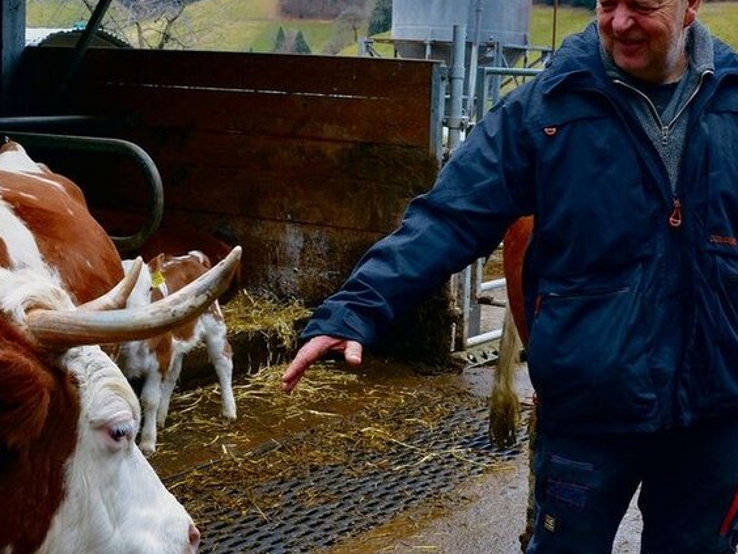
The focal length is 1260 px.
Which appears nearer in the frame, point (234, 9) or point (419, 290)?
point (419, 290)

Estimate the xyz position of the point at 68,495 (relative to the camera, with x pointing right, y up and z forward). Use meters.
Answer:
(-0.56, -0.41, 2.35)

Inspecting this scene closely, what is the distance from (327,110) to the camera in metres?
7.23

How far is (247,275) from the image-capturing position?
7.77 m

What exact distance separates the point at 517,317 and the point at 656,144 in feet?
5.84

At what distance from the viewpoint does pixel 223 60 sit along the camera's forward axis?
7.79 meters

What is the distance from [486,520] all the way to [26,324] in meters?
2.95

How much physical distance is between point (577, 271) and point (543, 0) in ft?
116

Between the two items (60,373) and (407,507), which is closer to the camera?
(60,373)

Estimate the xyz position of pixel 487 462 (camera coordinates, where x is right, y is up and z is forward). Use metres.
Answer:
(0.53, -0.83, 5.62)

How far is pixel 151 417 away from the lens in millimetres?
5557

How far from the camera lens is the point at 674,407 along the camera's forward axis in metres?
2.70

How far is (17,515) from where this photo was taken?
2284mm

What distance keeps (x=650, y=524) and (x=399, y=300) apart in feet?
2.76

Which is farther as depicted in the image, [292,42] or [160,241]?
[292,42]

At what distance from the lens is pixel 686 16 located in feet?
9.00

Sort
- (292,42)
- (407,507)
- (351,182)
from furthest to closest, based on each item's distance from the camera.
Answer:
(292,42), (351,182), (407,507)

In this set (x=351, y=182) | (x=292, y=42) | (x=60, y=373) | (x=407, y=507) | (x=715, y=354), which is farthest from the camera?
(x=292, y=42)

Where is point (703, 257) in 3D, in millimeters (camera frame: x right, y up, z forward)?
(718, 42, 2702)

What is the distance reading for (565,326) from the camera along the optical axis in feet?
8.95

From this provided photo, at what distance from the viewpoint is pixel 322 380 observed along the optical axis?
22.8 ft

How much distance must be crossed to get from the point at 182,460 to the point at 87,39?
12.8 ft

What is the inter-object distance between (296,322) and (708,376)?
4.58 meters
